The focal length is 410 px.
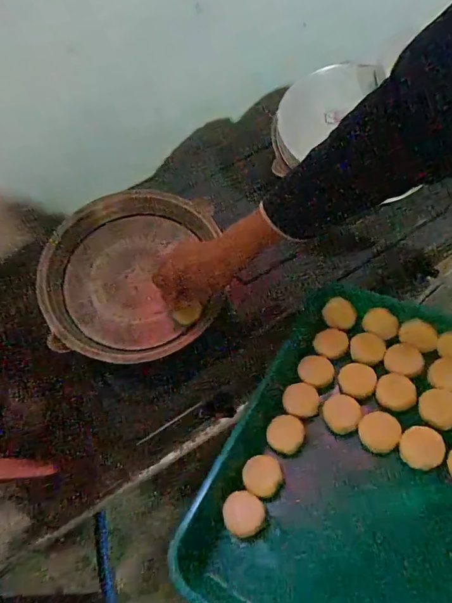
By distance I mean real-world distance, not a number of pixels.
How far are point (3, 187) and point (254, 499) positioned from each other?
773mm

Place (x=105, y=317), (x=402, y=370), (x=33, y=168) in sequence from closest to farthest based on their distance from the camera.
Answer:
(x=402, y=370)
(x=105, y=317)
(x=33, y=168)

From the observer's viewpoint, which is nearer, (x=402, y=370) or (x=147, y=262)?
(x=402, y=370)

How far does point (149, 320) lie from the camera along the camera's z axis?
565mm

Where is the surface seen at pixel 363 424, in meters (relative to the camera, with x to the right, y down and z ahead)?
(0.140, 0.124, 0.417)

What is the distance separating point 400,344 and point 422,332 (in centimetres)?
2.6

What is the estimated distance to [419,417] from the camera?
0.408 m

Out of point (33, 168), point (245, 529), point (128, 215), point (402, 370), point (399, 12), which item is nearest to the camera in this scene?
point (245, 529)

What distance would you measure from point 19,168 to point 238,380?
0.618 metres

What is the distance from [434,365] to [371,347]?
66 mm

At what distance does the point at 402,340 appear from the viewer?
459mm

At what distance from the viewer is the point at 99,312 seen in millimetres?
563

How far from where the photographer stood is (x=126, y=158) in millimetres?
881

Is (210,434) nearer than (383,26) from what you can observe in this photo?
Yes

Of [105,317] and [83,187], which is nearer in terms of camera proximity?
[105,317]

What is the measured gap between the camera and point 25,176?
0.828 m

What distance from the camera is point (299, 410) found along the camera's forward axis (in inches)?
17.38

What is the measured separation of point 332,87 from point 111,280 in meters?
0.462

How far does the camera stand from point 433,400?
417 millimetres

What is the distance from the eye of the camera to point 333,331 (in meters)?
0.490

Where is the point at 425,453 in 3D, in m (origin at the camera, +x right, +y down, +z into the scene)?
(0.186, 0.142, 0.384)

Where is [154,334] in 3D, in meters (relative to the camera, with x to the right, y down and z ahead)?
(-0.097, 0.044, 0.560)

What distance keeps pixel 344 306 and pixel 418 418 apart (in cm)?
14.6
